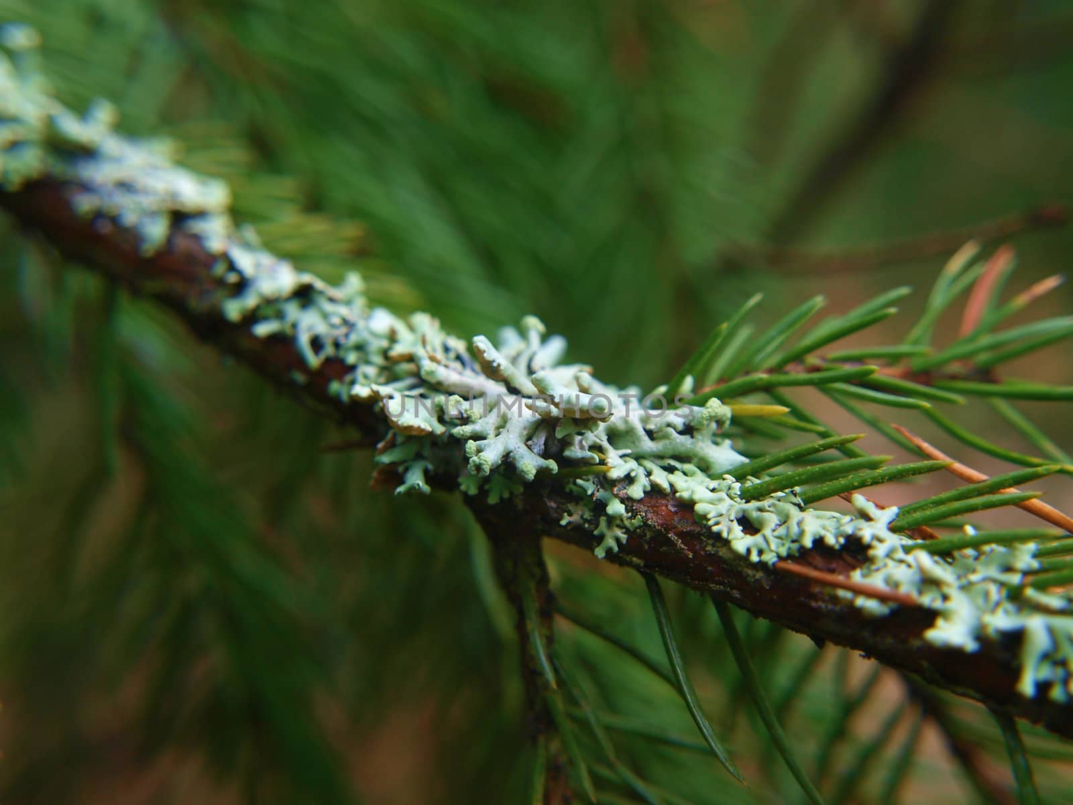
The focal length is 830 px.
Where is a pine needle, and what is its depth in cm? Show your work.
Position in the image: (685, 676)
Edge pixels: (642, 573), (738, 781)
Apparent size = √((738 - 642)² + (781 - 573)²) = 229 px
Actual size ≈ 1.8 cm
Distance from the camera = focal length × actual size / apparent size = 830 × 1.8 / 229 = 6.5 cm
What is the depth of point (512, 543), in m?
0.069
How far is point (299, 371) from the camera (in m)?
0.079
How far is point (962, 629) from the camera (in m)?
0.054
